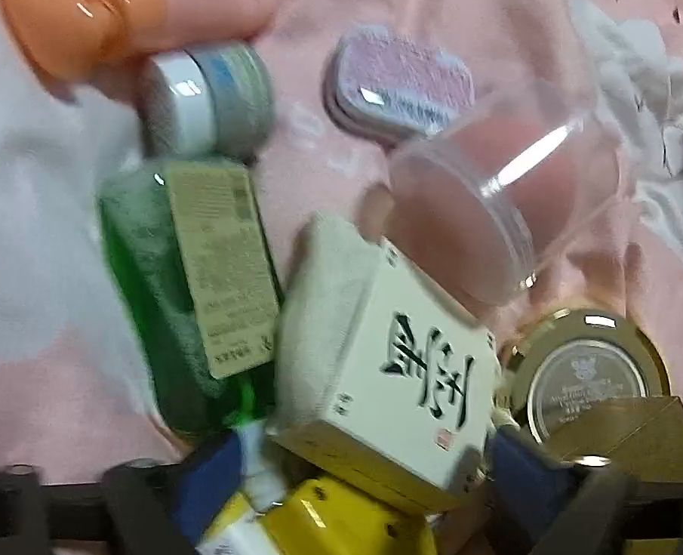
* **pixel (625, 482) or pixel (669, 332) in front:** pixel (625, 482)
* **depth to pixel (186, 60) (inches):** 6.3
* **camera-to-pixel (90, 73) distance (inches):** 5.6
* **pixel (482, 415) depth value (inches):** 6.3
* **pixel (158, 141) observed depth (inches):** 6.4
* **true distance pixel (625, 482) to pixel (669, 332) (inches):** 6.1
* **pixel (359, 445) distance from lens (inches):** 5.2
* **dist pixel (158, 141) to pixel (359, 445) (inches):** 4.2
